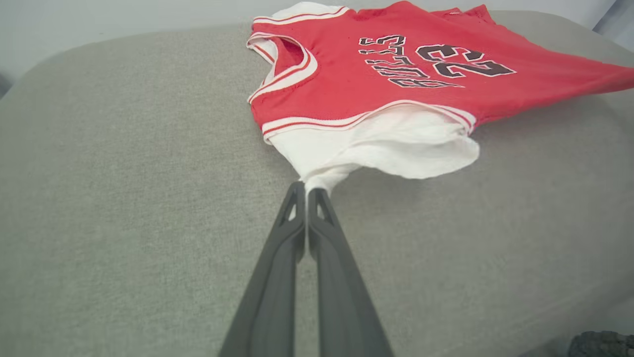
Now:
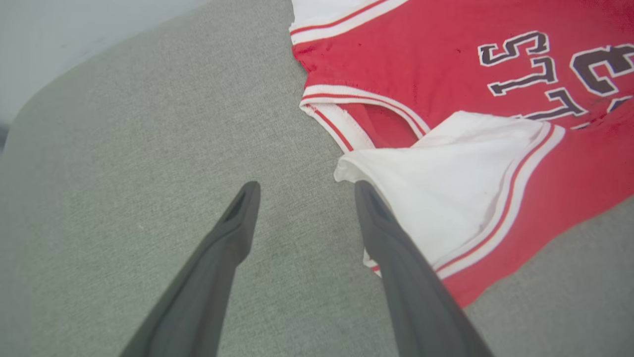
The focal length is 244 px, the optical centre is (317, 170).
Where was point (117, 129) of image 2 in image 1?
[124, 71]
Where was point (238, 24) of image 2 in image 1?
[242, 32]
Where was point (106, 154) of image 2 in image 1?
[108, 83]
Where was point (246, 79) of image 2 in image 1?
[235, 59]
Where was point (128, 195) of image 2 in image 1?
[113, 107]
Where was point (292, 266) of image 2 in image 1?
[224, 166]
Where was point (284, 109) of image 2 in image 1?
[256, 78]
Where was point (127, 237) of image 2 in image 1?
[98, 131]
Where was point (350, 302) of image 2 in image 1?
[262, 197]
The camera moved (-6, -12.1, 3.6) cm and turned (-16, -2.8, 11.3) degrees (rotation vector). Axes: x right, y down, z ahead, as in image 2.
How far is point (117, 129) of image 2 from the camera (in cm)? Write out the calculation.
In image 1: (124, 71)
Lens distortion: too large to triangulate
Depth by eye ≈ 25.1 cm
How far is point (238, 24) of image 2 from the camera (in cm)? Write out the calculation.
In image 1: (242, 32)
Lens distortion: small
With the camera's turn undone = (242, 32) rotated by (16, 2.8, -11.3) degrees = (201, -51)
Shift in y = -51 - 24 = -75 px
Pixels from centre = -51 - 170 = -221 px
Depth = (focal length × move down - pixels from centre × move ahead) / shift = (244 × (-12.1) - (-221) × 3.6) / (-75) = (-2952.4 - (-795.6)) / (-75) = -2156.8 / (-75) = 28.8 cm
